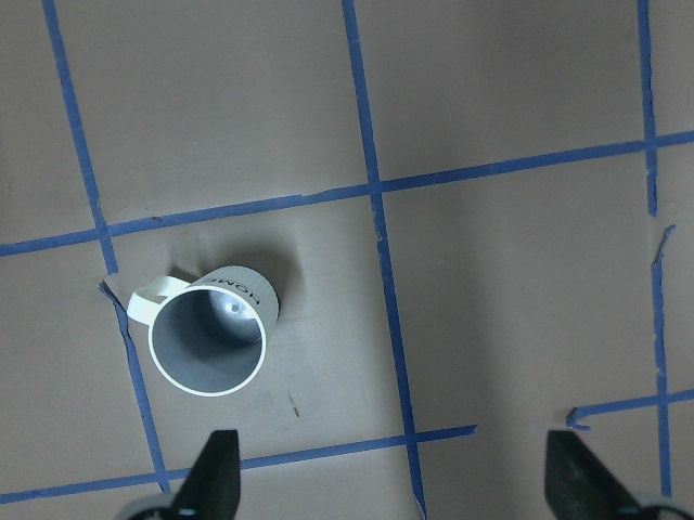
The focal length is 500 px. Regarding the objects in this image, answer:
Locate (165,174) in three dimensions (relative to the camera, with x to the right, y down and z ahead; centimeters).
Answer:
(-15.8, -7.5, 43.1)

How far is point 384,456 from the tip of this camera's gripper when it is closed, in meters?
0.345

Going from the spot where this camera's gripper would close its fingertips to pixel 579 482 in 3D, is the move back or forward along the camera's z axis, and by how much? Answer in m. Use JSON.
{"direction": "back", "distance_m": 0.036}

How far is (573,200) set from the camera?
0.440 metres

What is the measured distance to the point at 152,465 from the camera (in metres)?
0.479

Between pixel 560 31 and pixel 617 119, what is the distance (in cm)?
8.9

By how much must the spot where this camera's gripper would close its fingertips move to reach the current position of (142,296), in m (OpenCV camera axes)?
(-0.172, -0.031, 0.227)

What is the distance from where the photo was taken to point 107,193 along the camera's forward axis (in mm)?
433

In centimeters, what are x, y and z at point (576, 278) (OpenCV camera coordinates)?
(20.3, 1.5, 45.2)

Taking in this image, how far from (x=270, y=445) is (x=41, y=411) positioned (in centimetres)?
21.6

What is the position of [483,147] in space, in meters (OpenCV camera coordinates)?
(0.114, -0.098, 0.431)

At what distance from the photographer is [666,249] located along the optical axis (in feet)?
1.471

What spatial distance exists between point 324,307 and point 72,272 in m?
0.226

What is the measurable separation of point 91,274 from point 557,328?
0.422 meters

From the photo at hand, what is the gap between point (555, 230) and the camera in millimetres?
444

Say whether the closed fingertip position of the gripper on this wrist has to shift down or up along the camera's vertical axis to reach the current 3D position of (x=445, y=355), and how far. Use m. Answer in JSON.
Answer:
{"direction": "down", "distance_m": 0.029}

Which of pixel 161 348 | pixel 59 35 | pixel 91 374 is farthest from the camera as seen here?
pixel 91 374

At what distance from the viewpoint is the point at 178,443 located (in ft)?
1.562

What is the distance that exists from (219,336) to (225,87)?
21.4cm

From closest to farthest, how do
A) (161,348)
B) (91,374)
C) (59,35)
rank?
(161,348), (59,35), (91,374)

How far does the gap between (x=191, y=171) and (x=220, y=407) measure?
0.218 m

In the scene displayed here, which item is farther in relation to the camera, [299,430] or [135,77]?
[299,430]

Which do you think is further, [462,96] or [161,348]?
[462,96]

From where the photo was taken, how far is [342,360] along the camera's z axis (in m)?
0.463

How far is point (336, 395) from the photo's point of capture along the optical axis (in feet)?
1.539

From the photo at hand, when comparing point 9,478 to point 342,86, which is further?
point 9,478

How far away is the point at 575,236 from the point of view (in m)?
0.445
